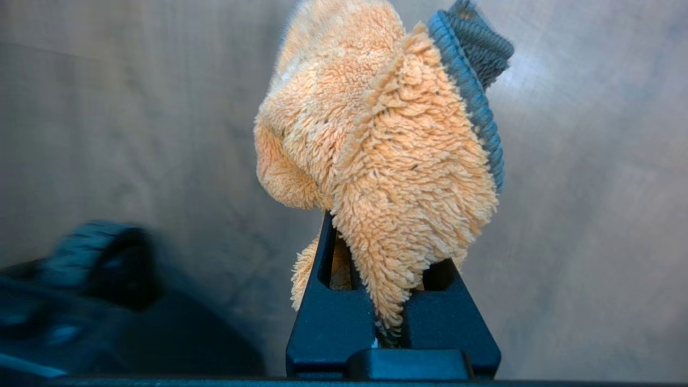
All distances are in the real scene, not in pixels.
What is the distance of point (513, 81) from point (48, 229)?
0.69m

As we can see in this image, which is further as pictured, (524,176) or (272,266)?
(272,266)

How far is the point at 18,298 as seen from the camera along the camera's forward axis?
0.35m

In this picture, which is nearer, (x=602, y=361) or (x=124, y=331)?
(x=124, y=331)

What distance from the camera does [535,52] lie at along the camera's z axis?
1.197 feet

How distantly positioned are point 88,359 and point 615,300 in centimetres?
62.4

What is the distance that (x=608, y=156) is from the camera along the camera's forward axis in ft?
1.31

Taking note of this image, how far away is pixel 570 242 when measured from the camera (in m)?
0.44

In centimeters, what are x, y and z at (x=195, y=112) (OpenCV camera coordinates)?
(-19.1, -10.9, 43.9)

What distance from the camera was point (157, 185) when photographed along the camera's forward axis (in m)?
0.48

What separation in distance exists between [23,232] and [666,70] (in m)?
0.89

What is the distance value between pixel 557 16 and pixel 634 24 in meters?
0.08

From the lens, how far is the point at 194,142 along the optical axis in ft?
1.49

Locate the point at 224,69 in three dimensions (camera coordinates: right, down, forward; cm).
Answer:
(-14.7, -15.5, 41.5)

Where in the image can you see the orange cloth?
(386, 161)

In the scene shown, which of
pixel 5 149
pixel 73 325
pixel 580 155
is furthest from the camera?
pixel 5 149

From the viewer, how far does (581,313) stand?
1.573 feet

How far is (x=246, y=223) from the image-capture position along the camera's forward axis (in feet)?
1.61
